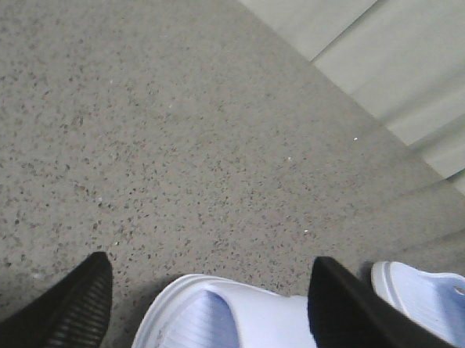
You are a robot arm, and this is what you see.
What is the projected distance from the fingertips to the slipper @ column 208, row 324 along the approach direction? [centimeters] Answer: 7.4 centimeters
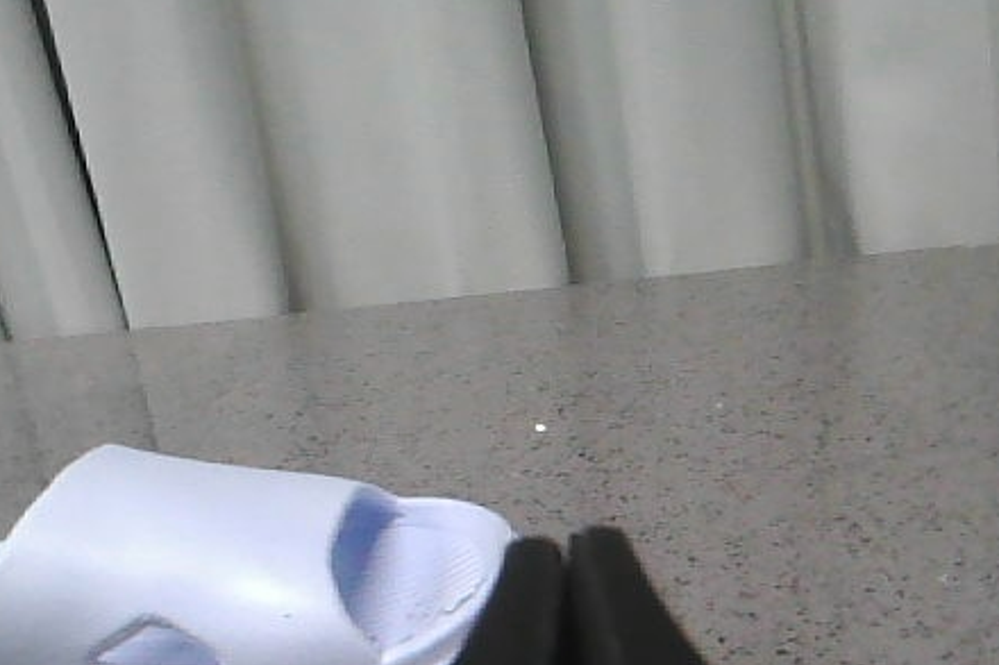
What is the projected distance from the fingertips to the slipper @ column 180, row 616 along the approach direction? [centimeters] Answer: 12.9 centimeters
